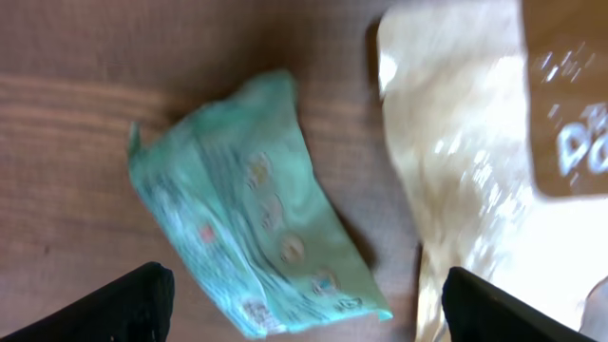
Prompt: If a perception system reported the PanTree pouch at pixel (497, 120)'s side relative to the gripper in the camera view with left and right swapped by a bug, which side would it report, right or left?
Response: left

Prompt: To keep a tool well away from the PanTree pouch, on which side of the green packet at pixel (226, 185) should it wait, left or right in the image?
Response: left

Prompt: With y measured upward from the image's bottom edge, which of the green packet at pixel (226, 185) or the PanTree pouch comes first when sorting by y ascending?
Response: the green packet

